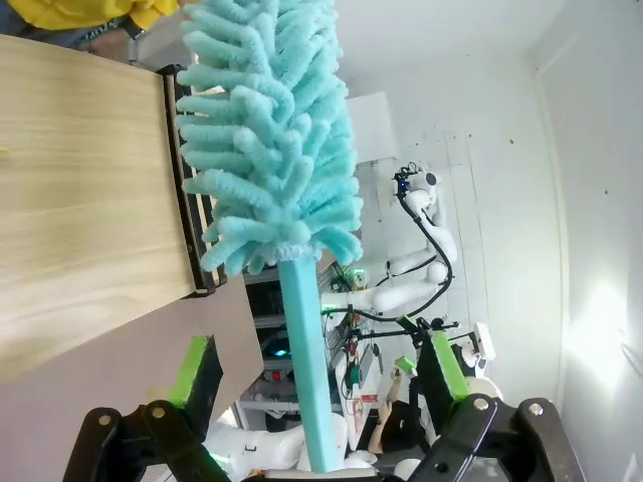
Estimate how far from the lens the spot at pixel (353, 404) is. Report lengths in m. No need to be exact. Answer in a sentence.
Along the camera's viewing axis, the spot at pixel (353, 404) is 2.04 meters out.
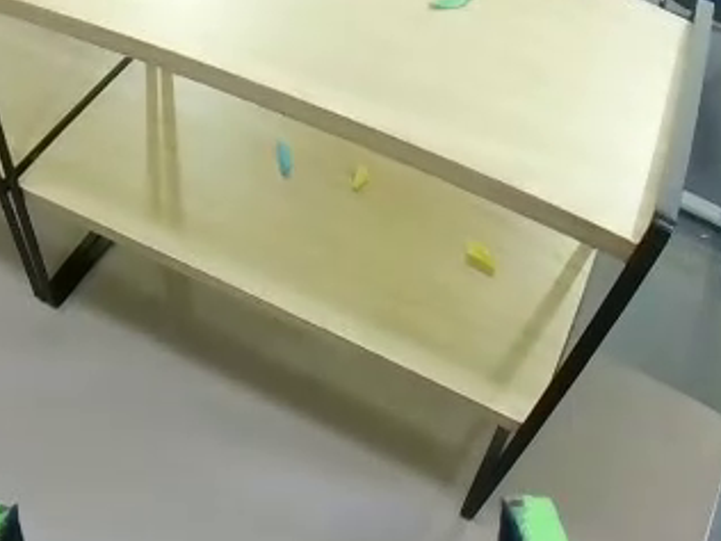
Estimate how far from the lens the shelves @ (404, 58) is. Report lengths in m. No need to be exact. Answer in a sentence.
Along the camera's viewing axis, the shelves @ (404, 58) is 0.41 meters out.
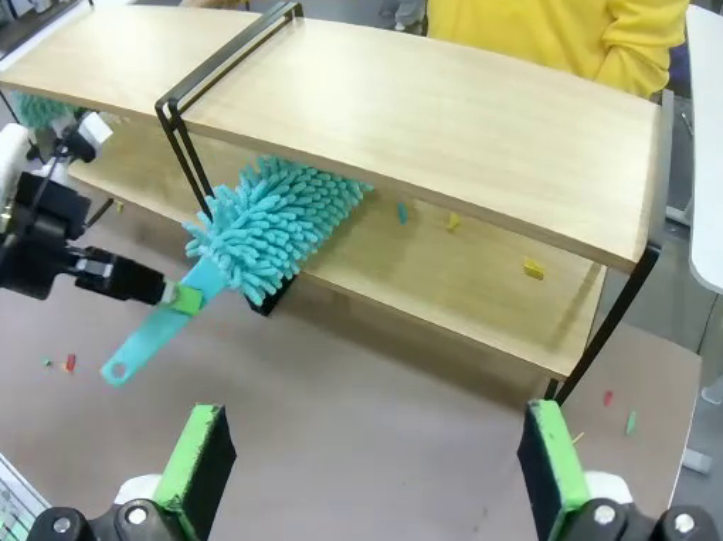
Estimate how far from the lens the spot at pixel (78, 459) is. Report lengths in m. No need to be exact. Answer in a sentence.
Along the camera's viewing axis, the spot at pixel (78, 459) is 0.59 meters out.
